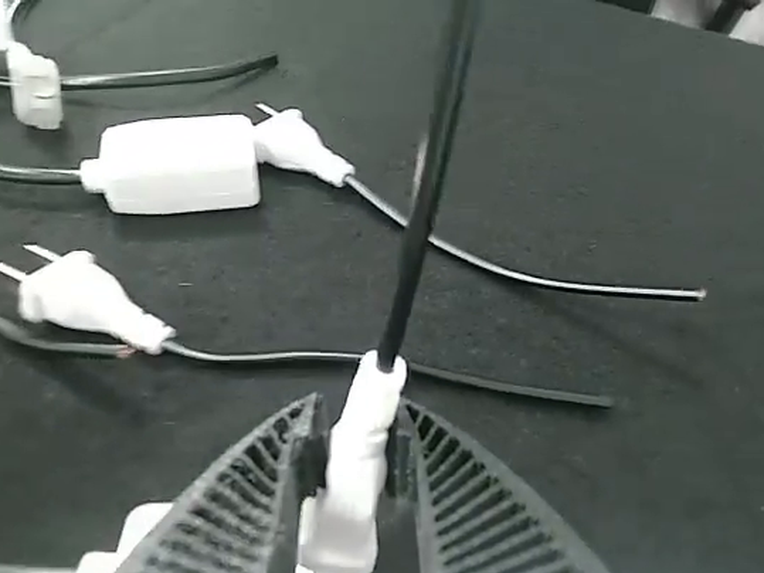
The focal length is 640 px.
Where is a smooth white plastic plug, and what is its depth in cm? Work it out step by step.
Pixel: (163, 166)
Edge pixels: (81, 174), (255, 158)
Apparent span = √((255 − 81)² + (174 − 158)²) = 175 px
Real span ≈ 5.4 cm
Distance from the camera = focal length × real span ÷ apparent span = 640 × 5.4 ÷ 175 = 19.7 cm
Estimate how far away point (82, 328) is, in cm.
17.3
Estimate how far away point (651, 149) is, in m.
0.253
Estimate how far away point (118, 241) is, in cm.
19.9
